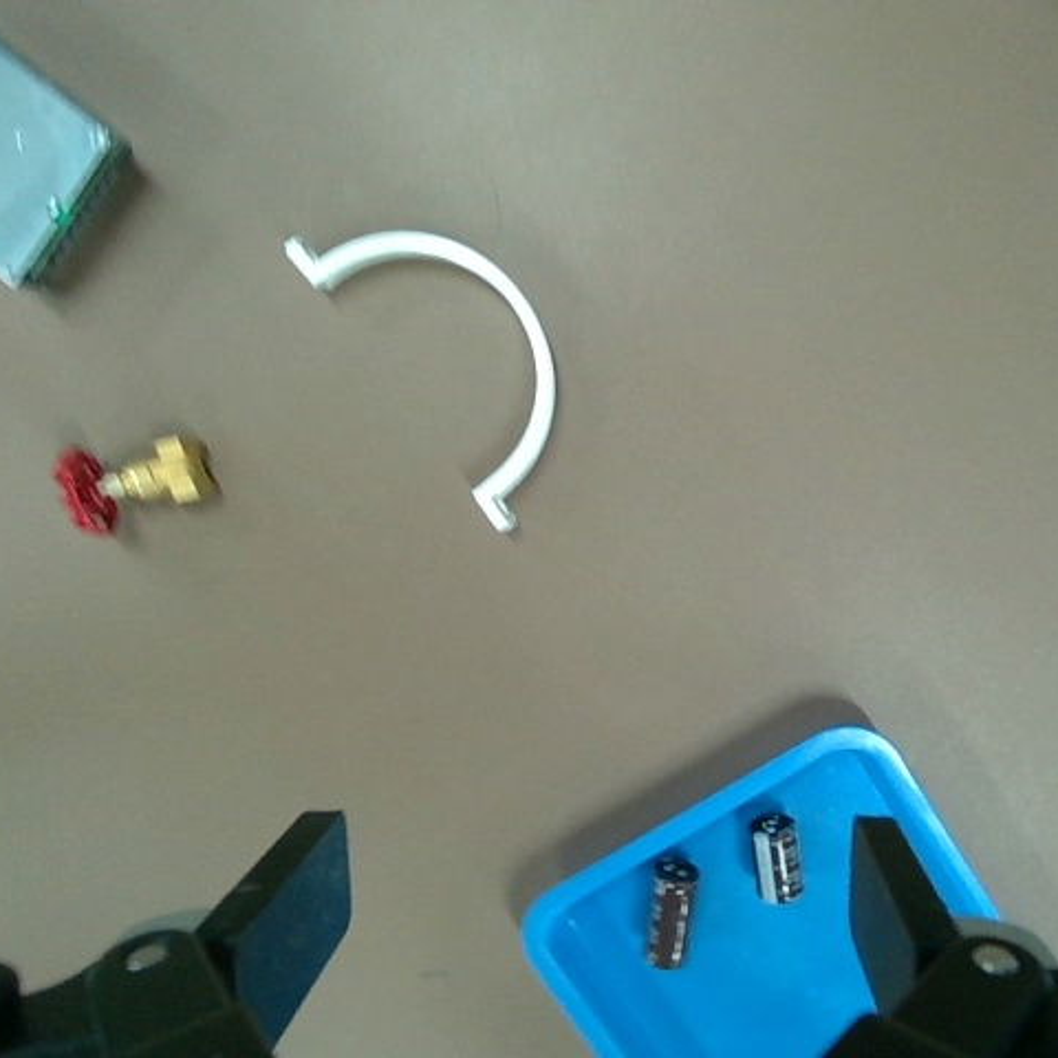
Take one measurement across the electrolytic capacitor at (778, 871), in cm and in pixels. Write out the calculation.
True size ≈ 5.4 cm
Opposite edges: (771, 813), (782, 903)
Size in the image = √((782 - 771)² + (903 - 813)²) = 91 px
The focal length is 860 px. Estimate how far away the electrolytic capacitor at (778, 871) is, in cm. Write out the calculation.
Distance = focal length · true size / size in the image = 860 · 5.4 / 91 = 51.0 cm
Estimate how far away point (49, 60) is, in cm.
48.1
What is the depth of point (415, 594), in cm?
52.6
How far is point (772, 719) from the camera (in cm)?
53.8
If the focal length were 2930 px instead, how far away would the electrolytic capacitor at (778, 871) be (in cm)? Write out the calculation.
Distance = focal length · true size / size in the image = 2930 · 5.4 / 91 = 173.9 cm
